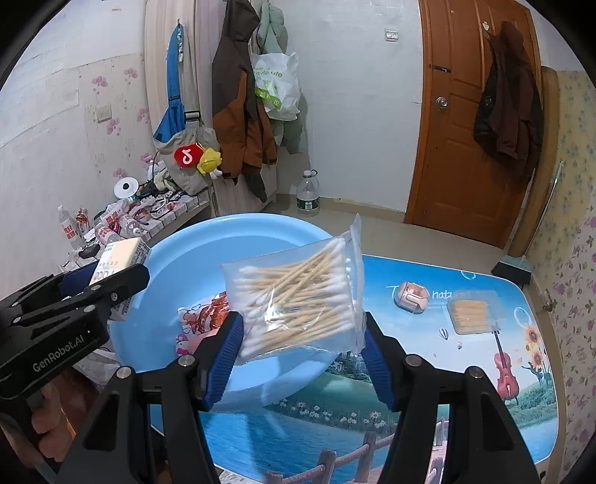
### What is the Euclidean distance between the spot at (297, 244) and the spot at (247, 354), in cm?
17.7

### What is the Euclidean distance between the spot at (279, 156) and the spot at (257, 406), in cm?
158.6

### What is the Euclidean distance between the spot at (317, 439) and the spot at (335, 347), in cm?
12.2

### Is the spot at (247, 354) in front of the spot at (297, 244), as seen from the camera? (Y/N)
Y

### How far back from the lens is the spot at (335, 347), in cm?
11.1

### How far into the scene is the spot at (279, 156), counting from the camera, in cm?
148.6

